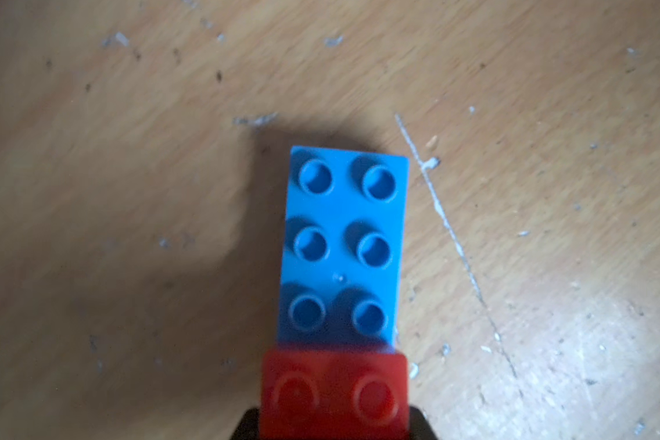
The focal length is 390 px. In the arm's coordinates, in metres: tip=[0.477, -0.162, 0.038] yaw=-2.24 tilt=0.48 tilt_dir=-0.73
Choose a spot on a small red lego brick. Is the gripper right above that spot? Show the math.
Small red lego brick: pixel (332, 394)
Going straight down, the gripper lands at: (324, 425)
Gap right in the picture ≈ 0.002 m
Gap up in the picture ≈ 0.012 m
Picture right, in the arm's axes = (cos(yaw), sin(yaw)) = (cos(-2.24), sin(-2.24)) = (-0.620, -0.784)
Picture up, in the arm's axes = (-sin(yaw), cos(yaw)) = (0.784, -0.620)
Move = gap right × picture right + gap up × picture up = 0.002 × (-0.620, -0.784) + 0.012 × (0.784, -0.620) = (0.008, -0.009) m
New position = tip + move = (0.477, -0.162) + (0.008, -0.009) = (0.485, -0.171) m
Length of the move = √(0.008² + (-0.009)²) = 0.012 m
Lined up (within 0.02 m)? 0.012 < 0.02, so yes
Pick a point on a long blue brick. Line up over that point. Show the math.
Long blue brick: pixel (348, 189)
Going straight down, the gripper lands at: (324, 425)
Gap right in the picture ≈ 0.007 m
Gap up in the picture ≈ 0.054 m
Picture right, in the arm's axes = (cos(yaw), sin(yaw)) = (cos(-2.24), sin(-2.24)) = (-0.620, -0.784)
Picture up, in the arm's axes = (-sin(yaw), cos(yaw)) = (0.784, -0.620)
Move = gap right × picture right + gap up × picture up = 0.007 × (-0.620, -0.784) + 0.054 × (0.784, -0.620) = (0.038, -0.039) m
New position = tip + move = (0.477, -0.162) + (0.038, -0.039) = (0.515, -0.201) m
Length of the move = √(0.038² + (-0.039)²) = 0.054 m
Already lined up (within 0.02 m)? 0.054 ≥ 0.02, so no
